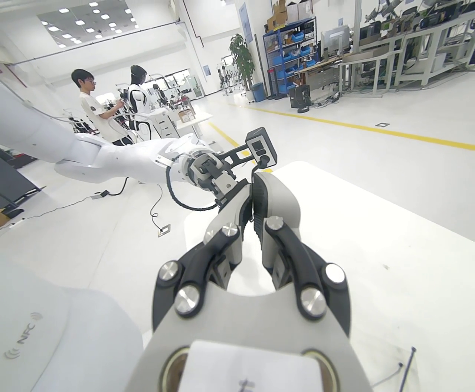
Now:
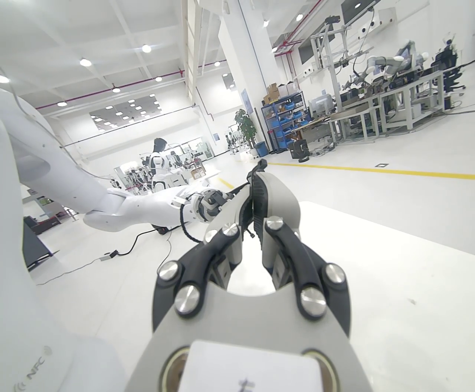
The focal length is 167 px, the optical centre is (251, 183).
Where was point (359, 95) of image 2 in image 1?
[381, 33]
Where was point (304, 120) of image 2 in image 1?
[312, 60]
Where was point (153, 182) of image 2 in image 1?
[136, 122]
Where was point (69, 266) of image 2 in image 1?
[62, 202]
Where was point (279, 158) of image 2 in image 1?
[277, 106]
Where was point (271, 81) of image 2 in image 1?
out of view
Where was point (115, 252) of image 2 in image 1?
[106, 192]
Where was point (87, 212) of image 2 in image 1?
[57, 161]
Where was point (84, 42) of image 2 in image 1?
out of view
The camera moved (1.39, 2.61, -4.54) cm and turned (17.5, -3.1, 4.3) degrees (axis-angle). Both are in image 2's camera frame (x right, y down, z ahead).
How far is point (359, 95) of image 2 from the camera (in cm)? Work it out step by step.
Same point in image 1: (381, 33)
Lens distortion: small
Corrected for the turn = (381, 33) rotated by (-17.5, 3.1, -4.3) degrees = (360, 96)
Parallax in x = 360 - 359 = 1 px, too small to triangulate
Estimated depth ≈ 364.2 cm
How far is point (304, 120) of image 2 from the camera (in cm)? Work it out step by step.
Same point in image 1: (312, 60)
Lens distortion: small
Corrected for the turn = (312, 60) rotated by (-17.5, 3.1, -4.3) degrees = (306, 121)
Parallax in x = 306 - 304 = 2 px, too small to triangulate
Estimated depth ≈ 449.1 cm
